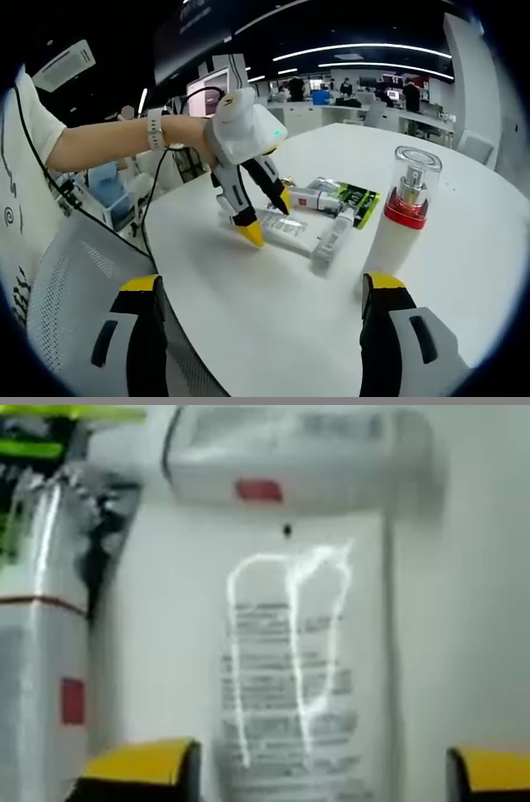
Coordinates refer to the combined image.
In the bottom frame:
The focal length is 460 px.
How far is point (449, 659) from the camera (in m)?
0.139
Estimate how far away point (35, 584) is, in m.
0.124
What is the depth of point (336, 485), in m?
0.140
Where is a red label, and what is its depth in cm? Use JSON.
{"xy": [74, 702], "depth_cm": 12.3}
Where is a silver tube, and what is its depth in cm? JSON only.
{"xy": [299, 451], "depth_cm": 13.5}
